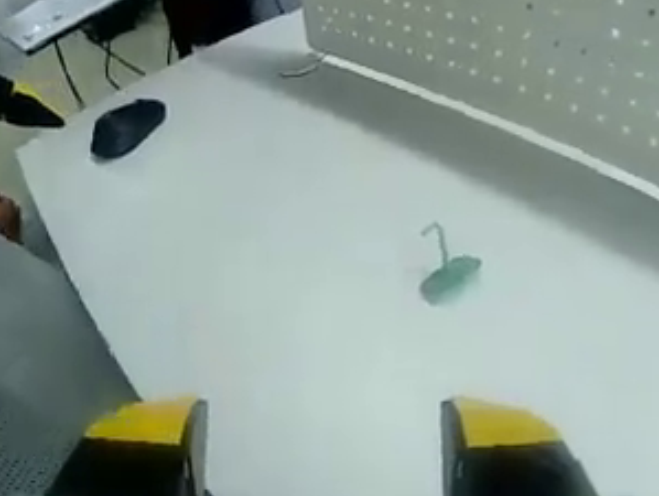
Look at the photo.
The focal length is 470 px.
### Tell me the distance from the viewpoint to the point at (100,62). (Unit: inches) A rough figure will do. Return JSON.
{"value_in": 114}

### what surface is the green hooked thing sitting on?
a plain white tabletop

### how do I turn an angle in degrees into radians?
Multiply the degrees by pi and divide by 180.

### the depth at the spot @ (80,7)? (Unit: inches) A rough figure will do. Return JSON.
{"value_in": 23}

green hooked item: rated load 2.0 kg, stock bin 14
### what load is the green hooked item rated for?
2.0 kg

### Check whether the distance from the camera to the point at (111,305) exceeds 8 in. Return JSON.
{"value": true}

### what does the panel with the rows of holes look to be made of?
painted metal, by the look of it

### Checking: how far is the spot @ (618,16) from my camera right now? (Unit: inches) A rough figure will do. Return JSON.
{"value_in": 10}

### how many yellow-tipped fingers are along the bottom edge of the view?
two

